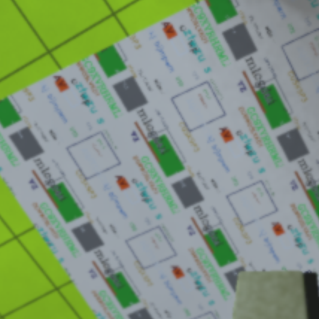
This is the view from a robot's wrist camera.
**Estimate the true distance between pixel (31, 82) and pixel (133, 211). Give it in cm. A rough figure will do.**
8 cm.

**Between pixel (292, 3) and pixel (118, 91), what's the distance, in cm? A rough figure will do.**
9 cm.

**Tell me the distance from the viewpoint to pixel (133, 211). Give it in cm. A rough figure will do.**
43 cm.

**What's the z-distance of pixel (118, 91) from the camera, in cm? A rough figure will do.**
40 cm.

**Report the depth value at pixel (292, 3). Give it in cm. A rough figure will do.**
38 cm.

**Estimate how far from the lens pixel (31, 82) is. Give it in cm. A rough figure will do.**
40 cm.

